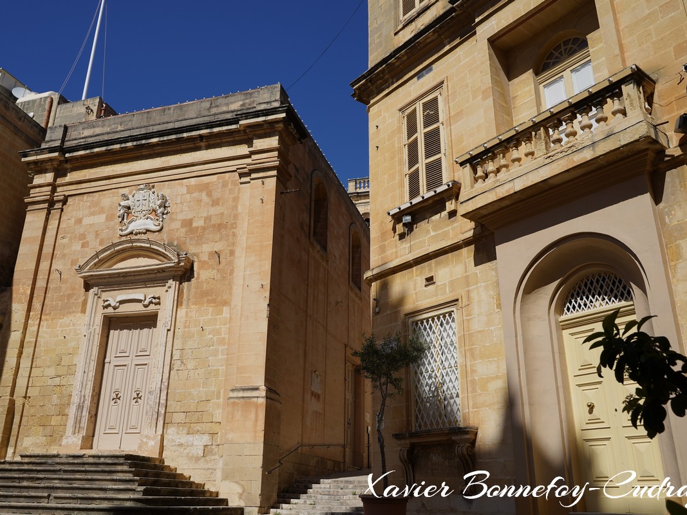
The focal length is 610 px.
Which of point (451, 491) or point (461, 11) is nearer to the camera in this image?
point (451, 491)

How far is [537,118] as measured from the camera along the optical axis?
7897mm

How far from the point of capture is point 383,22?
12.3 m

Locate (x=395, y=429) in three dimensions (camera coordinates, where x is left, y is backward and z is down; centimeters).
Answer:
(-78, -927, 262)

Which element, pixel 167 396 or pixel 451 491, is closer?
pixel 451 491

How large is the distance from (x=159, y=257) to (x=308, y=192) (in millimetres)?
4279

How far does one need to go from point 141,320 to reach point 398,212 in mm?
6330

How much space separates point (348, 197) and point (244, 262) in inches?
295

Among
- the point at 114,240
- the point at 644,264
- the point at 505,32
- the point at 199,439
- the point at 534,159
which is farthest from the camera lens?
the point at 114,240

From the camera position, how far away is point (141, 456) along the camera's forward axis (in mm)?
11140

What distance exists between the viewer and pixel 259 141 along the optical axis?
1342 centimetres

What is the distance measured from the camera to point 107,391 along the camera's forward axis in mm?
12642

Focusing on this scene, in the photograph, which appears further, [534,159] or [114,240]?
[114,240]

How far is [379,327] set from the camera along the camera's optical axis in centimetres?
1011

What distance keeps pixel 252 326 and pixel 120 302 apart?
326 cm

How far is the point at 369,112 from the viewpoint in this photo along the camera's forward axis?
12.0 m

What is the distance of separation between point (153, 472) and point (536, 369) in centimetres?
699

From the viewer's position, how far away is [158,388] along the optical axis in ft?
39.5

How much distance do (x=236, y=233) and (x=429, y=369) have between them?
18.6ft

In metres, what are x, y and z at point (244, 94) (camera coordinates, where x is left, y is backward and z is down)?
(2.31, -14.13, -3.78)

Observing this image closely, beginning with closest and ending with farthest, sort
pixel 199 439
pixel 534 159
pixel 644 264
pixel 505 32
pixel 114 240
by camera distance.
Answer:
pixel 644 264 < pixel 534 159 < pixel 505 32 < pixel 199 439 < pixel 114 240

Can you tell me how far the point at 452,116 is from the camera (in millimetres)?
10104

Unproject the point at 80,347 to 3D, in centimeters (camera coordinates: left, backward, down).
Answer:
(560, -1287, 192)
